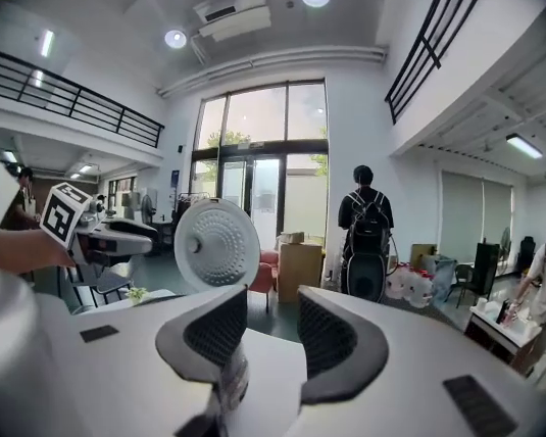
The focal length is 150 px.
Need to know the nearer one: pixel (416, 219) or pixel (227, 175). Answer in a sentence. Pixel (416, 219) is in front.
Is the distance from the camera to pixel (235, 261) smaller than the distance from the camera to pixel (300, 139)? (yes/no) yes
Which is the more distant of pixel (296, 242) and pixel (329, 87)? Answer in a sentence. Pixel (329, 87), it's more distant.
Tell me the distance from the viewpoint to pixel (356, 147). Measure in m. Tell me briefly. Close to 2.49 m.
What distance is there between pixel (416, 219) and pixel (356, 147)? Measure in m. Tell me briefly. Around 1.73 m, point to point.
